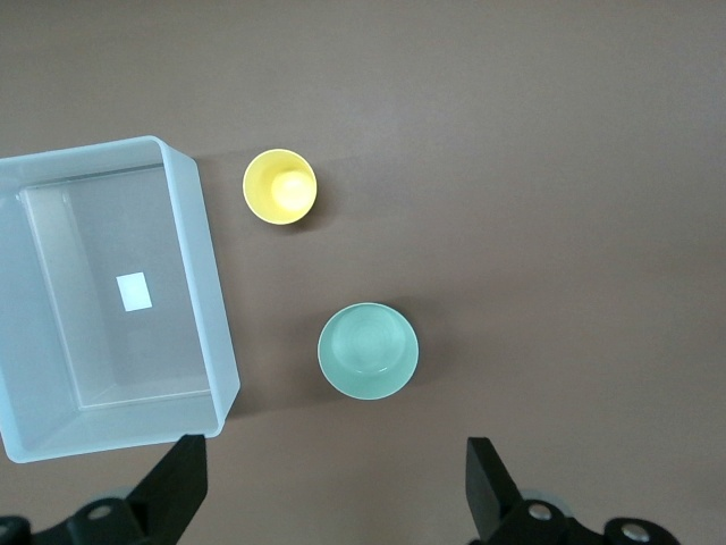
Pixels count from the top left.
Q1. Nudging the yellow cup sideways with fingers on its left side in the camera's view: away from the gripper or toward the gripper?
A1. toward the gripper

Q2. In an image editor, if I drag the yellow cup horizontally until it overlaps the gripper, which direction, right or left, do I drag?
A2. right

